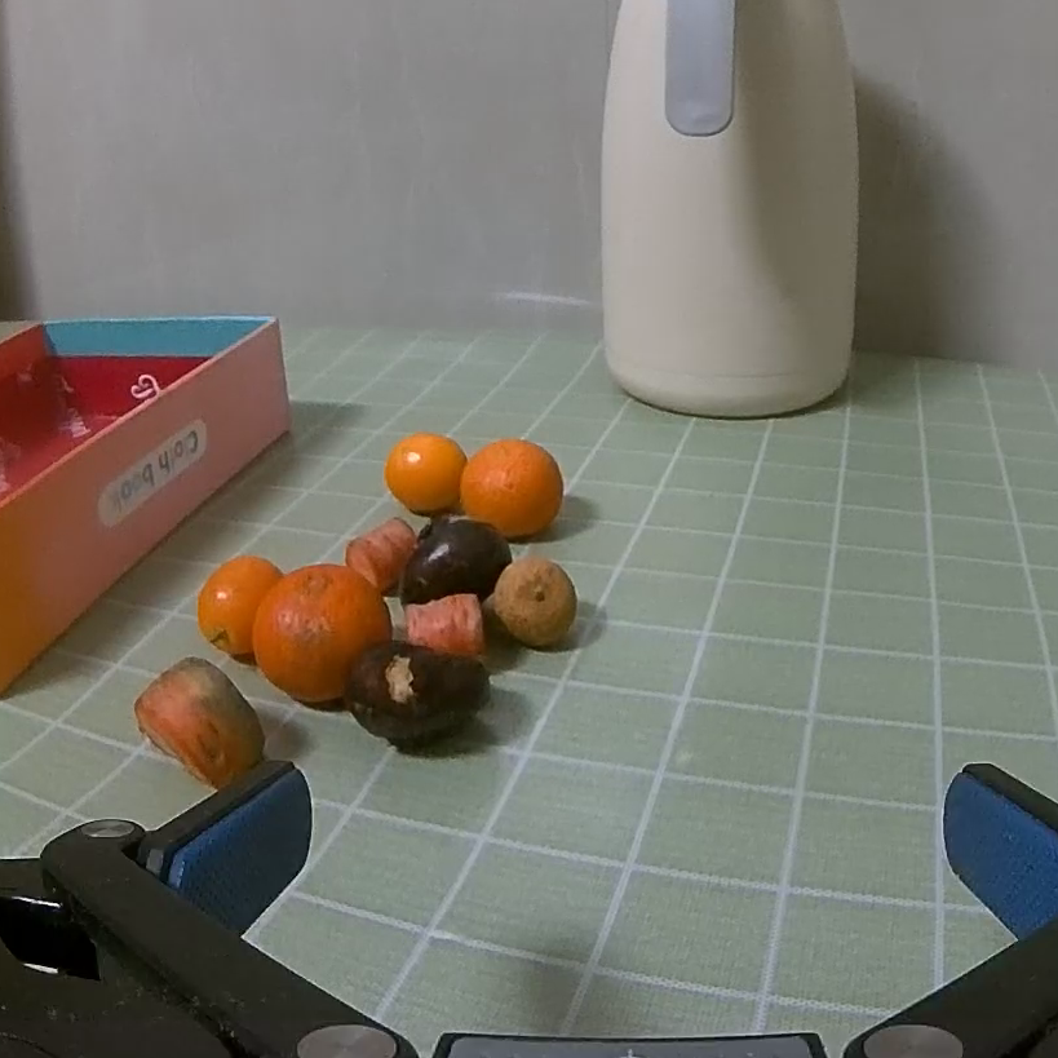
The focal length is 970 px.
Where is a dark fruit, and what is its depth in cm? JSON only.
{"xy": [412, 693], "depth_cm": 24.5}
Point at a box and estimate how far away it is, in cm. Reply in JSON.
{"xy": [154, 401], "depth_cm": 35.0}
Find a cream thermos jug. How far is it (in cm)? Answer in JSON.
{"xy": [729, 103], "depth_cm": 35.6}
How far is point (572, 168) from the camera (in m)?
0.589
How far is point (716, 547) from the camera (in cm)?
36.4
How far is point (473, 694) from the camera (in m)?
0.258
